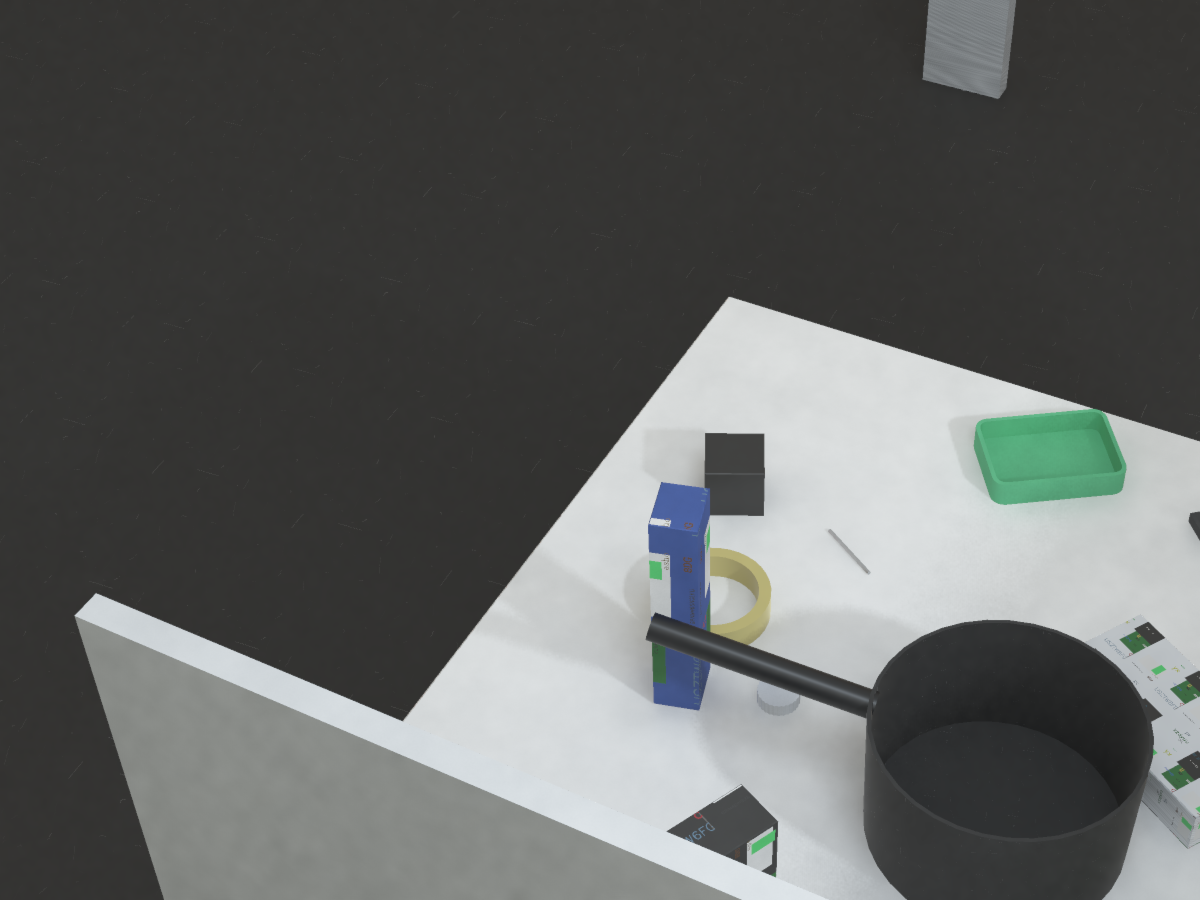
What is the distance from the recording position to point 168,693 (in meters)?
1.223

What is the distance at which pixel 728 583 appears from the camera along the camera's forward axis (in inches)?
68.43

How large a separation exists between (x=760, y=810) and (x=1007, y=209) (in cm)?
197.4

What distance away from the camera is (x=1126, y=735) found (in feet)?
4.979

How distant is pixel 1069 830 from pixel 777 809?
215mm

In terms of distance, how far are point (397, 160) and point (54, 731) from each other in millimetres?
1192

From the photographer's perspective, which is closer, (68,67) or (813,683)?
(813,683)

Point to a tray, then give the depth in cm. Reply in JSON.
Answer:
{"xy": [1049, 456], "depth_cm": 182.9}

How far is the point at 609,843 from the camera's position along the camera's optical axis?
108.8 cm

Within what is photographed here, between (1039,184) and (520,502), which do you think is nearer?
(520,502)

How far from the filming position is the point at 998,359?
9.567ft

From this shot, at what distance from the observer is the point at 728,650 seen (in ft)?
4.952

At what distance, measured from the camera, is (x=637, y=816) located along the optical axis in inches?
61.77

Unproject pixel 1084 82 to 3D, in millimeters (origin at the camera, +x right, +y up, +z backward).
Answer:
(790, 599, -3402)

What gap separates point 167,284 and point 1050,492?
170.1cm

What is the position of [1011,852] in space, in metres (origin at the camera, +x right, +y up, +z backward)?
(0.278, -0.272, -1.410)

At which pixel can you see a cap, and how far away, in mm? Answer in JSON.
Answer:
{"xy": [776, 699], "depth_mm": 1631}

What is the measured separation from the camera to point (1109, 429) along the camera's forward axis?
1.821 meters

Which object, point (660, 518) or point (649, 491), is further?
point (649, 491)
